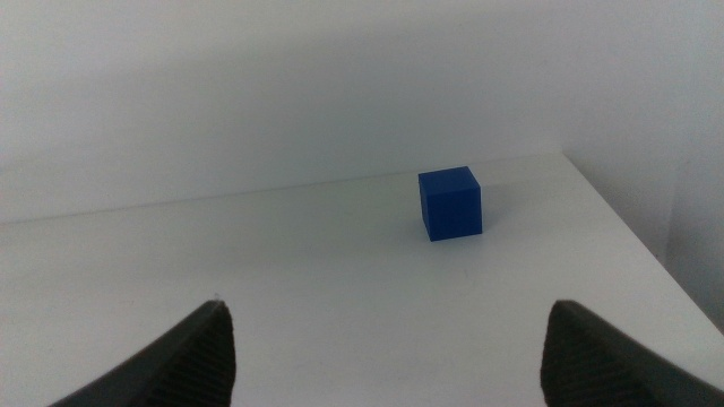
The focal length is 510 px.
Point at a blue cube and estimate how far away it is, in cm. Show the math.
Location: (451, 204)
Edge pixels: (446, 170), (456, 237)
Span in pixels = √((456 - 446)² + (237 - 170)²) = 68 px
Physical span ≈ 6.6 cm
Depth = focal length · physical span / span in pixels = 510 · 6.6 / 68 = 49.5 cm
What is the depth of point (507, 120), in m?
0.624
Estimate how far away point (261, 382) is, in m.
0.361
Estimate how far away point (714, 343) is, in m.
0.343
